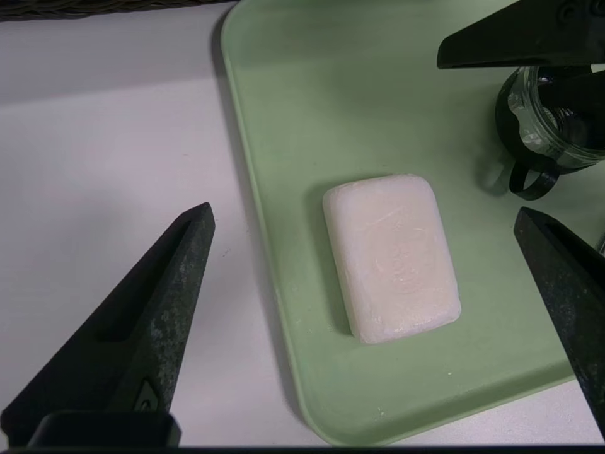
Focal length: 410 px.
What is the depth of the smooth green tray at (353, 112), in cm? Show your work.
Real size ≈ 15.7 cm
Edges: (262, 230), (504, 190)
Apparent size = √((504 − 262)² + (230 − 190)²) = 245 px
Distance from the camera = focal length × real size ÷ apparent size = 410 × 15.7 ÷ 245 = 26.3 cm
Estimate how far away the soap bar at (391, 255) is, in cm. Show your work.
Real size ≈ 8.5 cm
Edges: (374, 178), (410, 335)
Apparent size = √((410 − 374)² + (335 − 178)²) = 161 px
Distance from the camera = focal length × real size ÷ apparent size = 410 × 8.5 ÷ 161 = 21.6 cm
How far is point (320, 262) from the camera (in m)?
0.23
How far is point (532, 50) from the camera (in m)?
0.15
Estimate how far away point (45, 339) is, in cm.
20.5
